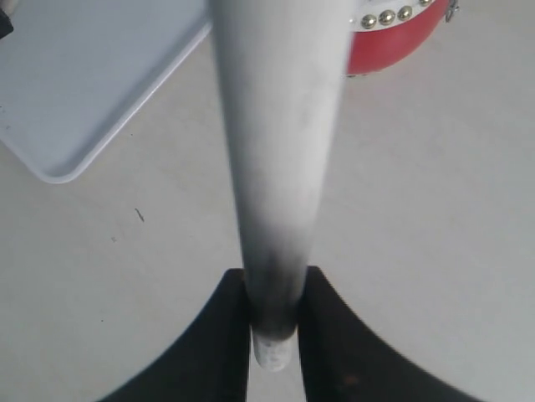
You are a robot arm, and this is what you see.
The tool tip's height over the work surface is 23.1 cm.
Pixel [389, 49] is 6.8 cm above the work surface.
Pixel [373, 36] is 8.6 cm above the work surface.
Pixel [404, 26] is 8.8 cm above the work surface.
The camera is 35.3 cm above the work surface.
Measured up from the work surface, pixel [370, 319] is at 0.0 cm.
